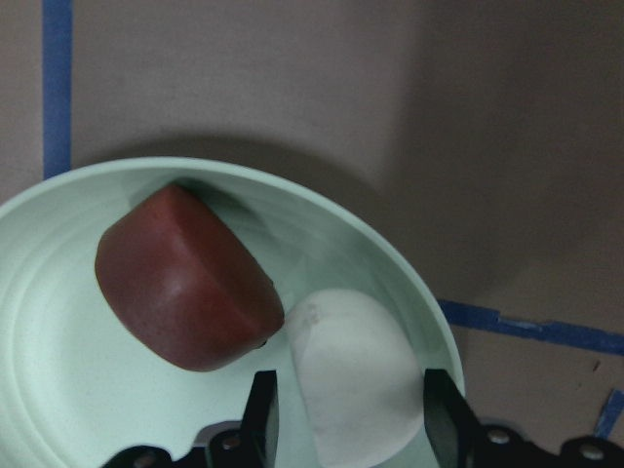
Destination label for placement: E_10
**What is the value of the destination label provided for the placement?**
The destination label is E_10.

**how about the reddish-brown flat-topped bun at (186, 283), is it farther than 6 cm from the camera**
yes

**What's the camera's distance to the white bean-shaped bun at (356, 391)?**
14.7 cm

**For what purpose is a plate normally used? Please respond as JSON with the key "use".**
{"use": "holding or serving food"}

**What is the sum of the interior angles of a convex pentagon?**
540 degrees

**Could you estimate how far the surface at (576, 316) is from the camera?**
18.1 cm

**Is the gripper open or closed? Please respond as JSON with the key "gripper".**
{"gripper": "open"}

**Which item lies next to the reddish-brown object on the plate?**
A white, rounded object

